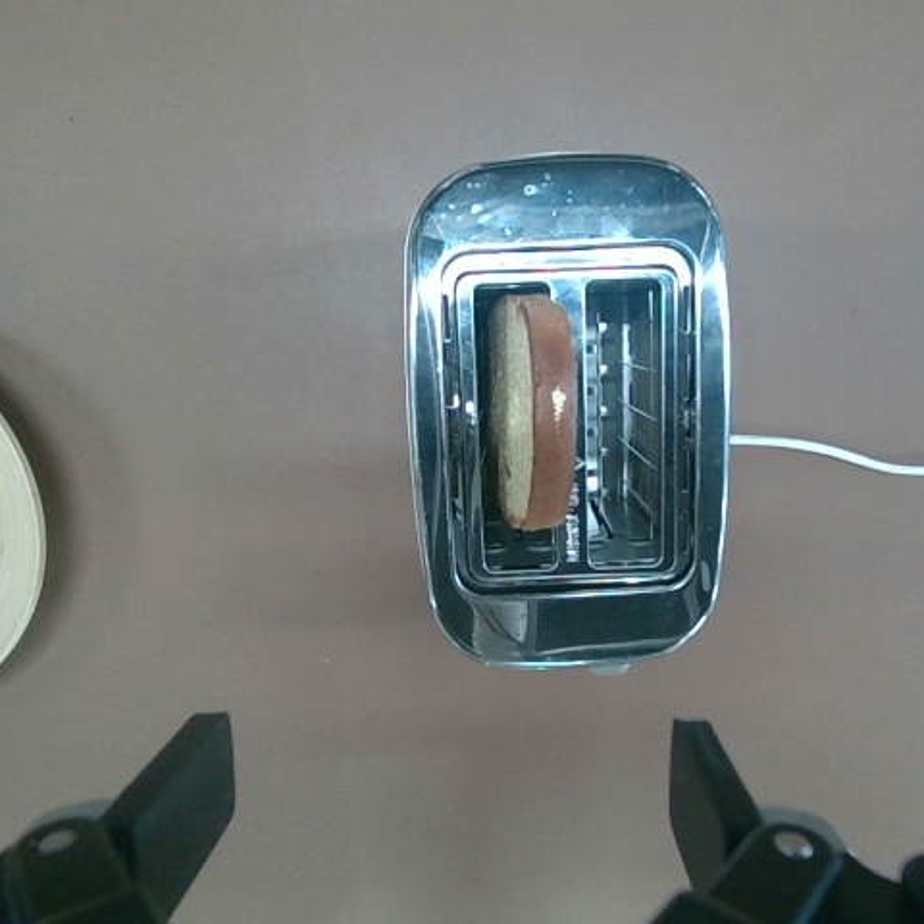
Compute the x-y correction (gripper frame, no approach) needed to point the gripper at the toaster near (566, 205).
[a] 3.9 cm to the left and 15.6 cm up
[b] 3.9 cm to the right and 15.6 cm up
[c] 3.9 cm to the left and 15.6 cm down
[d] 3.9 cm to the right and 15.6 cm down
b
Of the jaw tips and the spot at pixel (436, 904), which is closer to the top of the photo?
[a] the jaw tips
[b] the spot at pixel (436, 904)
a
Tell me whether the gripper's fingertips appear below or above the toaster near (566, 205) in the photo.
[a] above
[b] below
b
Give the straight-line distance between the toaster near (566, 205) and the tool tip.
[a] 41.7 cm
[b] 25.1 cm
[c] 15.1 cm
b
